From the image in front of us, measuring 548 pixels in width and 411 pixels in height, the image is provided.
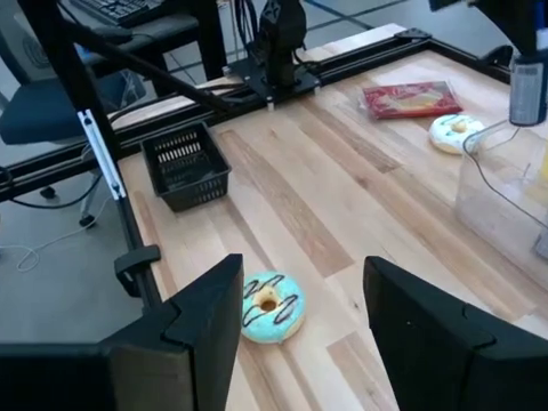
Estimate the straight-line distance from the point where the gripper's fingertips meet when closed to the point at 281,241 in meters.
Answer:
0.39

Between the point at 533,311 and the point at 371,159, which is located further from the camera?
the point at 371,159

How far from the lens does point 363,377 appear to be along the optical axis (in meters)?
0.36

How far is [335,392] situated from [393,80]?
639 mm

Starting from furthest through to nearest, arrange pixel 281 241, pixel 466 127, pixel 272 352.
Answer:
pixel 466 127 → pixel 281 241 → pixel 272 352

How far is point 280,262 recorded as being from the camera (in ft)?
1.56

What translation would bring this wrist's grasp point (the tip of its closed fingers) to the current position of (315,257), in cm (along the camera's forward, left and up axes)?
(36.7, -4.4, -4.7)

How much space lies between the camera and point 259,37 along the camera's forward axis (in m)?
0.69

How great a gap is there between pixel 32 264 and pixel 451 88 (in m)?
1.89

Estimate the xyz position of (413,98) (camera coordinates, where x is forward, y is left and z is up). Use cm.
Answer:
(69.4, -26.2, 20.0)

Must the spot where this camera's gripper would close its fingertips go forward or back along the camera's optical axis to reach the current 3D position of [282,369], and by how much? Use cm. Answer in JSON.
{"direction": "forward", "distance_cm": 27.0}

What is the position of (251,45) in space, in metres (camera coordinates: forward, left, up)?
(0.747, 0.045, 0.324)

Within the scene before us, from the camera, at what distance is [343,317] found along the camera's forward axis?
1.354 ft

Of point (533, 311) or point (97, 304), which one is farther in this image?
point (97, 304)

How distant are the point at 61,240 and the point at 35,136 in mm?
553

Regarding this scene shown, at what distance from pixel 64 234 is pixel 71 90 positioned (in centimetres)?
153.7

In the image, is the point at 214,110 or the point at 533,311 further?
the point at 214,110

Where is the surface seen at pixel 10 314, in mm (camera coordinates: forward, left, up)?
(1559, 1127, -467)

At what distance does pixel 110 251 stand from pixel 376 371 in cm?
164.8

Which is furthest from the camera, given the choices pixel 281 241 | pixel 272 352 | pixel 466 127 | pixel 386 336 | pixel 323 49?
pixel 323 49

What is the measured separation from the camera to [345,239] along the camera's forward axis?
493mm

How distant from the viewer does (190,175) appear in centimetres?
61.2

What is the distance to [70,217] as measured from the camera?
1.95 meters

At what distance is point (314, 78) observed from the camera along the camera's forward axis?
30.08 inches

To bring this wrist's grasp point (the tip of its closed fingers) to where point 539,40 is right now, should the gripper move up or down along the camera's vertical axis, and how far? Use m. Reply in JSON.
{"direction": "up", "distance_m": 0.178}

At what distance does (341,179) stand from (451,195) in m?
0.16

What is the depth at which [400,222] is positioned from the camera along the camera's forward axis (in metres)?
0.50
